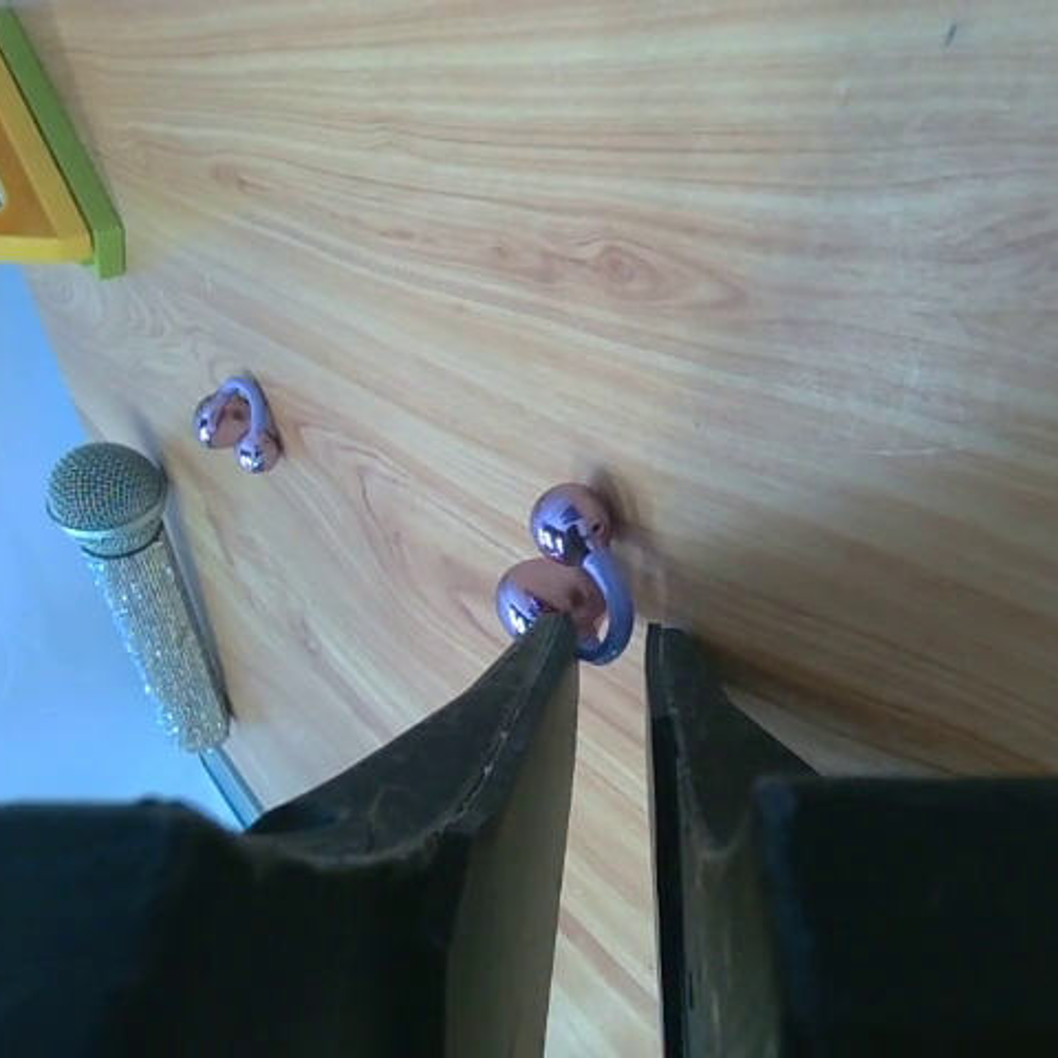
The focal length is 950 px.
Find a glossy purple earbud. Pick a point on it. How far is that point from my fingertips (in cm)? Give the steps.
Where the fingertips would meet: pixel (609, 638), depth ≈ 14.9 cm
Glossy purple earbud: pixel (232, 413), depth ≈ 28.1 cm
Ahead = object depth - fingertip depth = 28.1 - 14.9 = 13.2 cm
Right of the fingertips ≈ -11.8 cm
Down from the fingertips ≈ -5.1 cm
Distance = √(ahead² + right² + down²) = √(13.2² + (-11.8)² + (-5.1)²) = 18.4 cm
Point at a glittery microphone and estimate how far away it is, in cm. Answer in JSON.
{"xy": [109, 483], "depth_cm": 43.5}
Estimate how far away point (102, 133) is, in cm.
31.1
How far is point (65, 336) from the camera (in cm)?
55.1
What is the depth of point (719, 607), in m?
0.137
